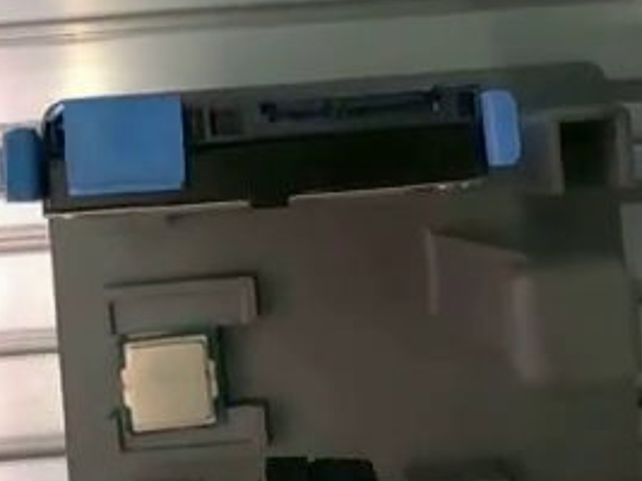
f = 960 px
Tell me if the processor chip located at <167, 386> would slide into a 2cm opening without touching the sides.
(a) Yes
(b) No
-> b
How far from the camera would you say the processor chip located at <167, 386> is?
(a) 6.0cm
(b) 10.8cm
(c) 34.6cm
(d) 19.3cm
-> c
